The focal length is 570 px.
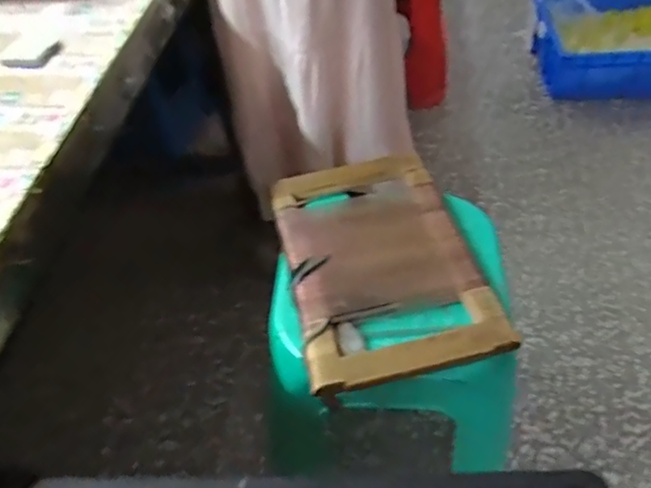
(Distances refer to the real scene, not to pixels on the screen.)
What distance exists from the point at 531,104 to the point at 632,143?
0.239 metres

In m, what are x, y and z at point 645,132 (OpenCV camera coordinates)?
(0.722, -0.251, 1.278)

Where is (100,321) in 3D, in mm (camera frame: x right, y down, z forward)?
(-451, 155, 1137)

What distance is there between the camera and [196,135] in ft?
4.840

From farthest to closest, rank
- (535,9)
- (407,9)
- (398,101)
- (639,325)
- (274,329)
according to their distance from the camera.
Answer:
1. (407,9)
2. (535,9)
3. (639,325)
4. (398,101)
5. (274,329)

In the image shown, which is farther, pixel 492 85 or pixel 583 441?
pixel 492 85

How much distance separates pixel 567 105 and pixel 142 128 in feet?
3.163

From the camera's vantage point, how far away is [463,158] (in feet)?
4.514

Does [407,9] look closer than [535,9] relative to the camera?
No

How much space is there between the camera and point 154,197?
1.218 meters

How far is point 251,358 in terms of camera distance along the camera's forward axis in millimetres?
1127

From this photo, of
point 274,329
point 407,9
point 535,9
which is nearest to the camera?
point 274,329

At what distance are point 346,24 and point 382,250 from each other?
12.86 inches

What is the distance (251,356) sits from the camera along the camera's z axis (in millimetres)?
1130

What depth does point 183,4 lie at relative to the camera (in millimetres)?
784

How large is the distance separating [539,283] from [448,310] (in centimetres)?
59.3

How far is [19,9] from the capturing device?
2.291 feet

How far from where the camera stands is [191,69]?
1.333 meters

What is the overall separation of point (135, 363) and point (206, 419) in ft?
0.758

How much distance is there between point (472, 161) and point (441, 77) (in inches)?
12.53

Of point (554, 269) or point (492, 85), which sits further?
point (492, 85)

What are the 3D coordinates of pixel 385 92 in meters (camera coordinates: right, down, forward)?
(0.094, -0.239, 0.892)

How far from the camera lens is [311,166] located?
37.54 inches
